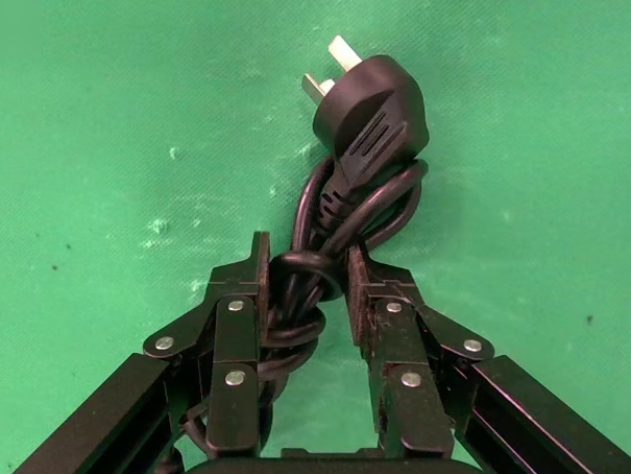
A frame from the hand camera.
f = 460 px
the surface at (338, 382) or the surface at (285, 72) in front: The surface at (285, 72)
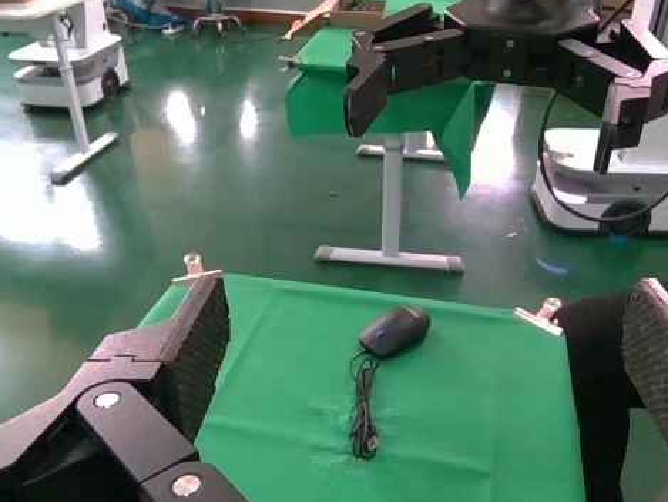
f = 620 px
the mouse located at (393, 330) or the surface at (418, 452) in front: The surface at (418, 452)
